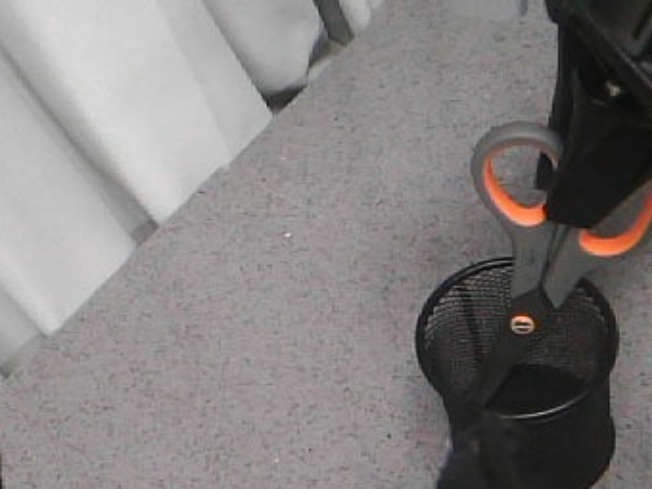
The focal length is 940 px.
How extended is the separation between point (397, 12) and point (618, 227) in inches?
16.73

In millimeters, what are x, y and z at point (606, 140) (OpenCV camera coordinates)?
(99, -37, 349)

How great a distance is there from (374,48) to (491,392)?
379mm

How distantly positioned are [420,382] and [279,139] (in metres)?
0.24

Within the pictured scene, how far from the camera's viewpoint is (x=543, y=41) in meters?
0.72

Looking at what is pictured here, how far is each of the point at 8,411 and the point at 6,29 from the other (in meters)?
0.25

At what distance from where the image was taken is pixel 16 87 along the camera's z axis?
56.0 cm

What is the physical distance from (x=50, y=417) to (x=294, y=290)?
177mm

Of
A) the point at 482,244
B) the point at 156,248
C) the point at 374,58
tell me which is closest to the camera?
the point at 482,244

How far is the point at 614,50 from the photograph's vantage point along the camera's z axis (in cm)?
31.1

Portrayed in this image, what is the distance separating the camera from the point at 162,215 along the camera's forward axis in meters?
0.69

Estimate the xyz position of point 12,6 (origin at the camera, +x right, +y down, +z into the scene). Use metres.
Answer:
(-0.180, -0.137, 0.529)

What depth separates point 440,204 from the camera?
64.3 cm

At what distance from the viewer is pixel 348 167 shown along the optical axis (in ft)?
2.24

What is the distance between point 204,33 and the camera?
2.059ft

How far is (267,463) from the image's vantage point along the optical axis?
545 mm

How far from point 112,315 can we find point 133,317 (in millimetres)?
16

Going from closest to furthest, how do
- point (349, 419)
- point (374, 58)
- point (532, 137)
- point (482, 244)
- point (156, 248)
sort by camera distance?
point (532, 137) < point (349, 419) < point (482, 244) < point (156, 248) < point (374, 58)

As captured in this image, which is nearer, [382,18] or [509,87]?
[509,87]

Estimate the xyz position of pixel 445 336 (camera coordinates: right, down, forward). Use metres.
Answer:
(0.058, 0.045, 0.477)

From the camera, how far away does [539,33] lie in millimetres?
726

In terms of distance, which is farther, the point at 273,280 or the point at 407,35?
the point at 407,35

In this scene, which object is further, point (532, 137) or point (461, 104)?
point (461, 104)
